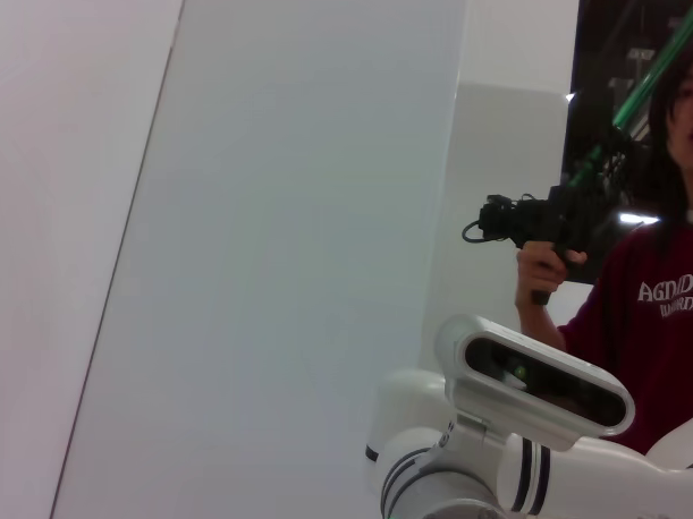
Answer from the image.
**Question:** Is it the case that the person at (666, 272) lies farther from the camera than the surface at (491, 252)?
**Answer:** No.

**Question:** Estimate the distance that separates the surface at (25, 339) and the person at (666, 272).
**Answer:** 0.866 m.

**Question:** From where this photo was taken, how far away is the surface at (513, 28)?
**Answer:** 2.097 m.

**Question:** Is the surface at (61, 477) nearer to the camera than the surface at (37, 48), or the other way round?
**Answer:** The surface at (37, 48).

